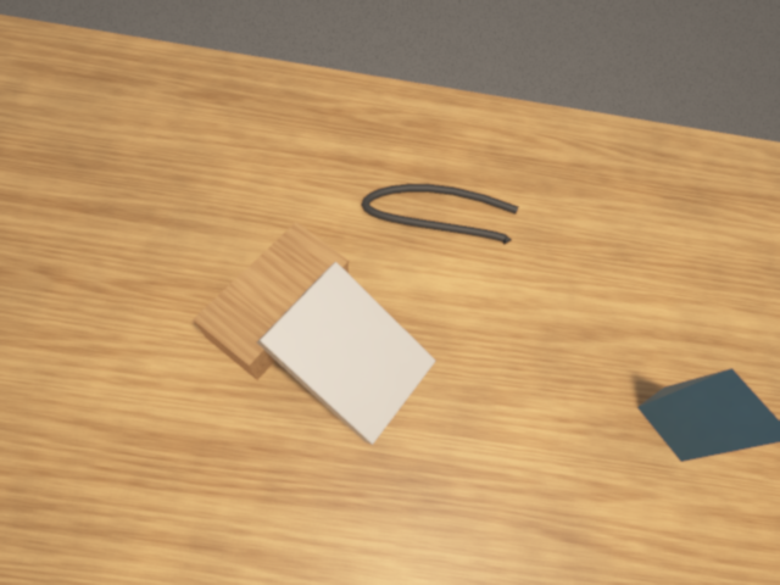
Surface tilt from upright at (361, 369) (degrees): 67°
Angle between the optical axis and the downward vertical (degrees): 26°
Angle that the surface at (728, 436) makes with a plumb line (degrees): 0°
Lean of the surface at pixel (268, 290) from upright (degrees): 90°
